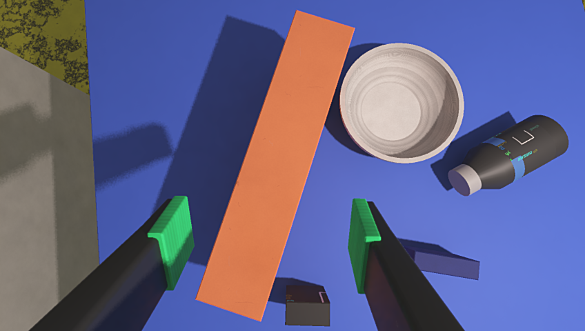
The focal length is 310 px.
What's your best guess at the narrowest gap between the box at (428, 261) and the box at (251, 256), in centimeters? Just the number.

12

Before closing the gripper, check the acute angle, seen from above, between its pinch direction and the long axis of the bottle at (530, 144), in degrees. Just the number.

29

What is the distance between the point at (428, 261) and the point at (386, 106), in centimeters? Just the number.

17

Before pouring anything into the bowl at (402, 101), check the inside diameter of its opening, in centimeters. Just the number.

12

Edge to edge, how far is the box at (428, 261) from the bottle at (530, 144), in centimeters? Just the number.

6

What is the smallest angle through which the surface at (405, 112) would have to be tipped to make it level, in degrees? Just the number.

0

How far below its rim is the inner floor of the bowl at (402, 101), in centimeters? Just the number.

3

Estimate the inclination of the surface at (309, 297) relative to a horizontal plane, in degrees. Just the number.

90

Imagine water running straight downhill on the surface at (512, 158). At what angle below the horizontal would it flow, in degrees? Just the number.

0

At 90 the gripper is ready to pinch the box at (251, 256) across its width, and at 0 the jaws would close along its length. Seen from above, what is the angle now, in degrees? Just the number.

73

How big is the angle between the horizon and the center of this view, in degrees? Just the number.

83

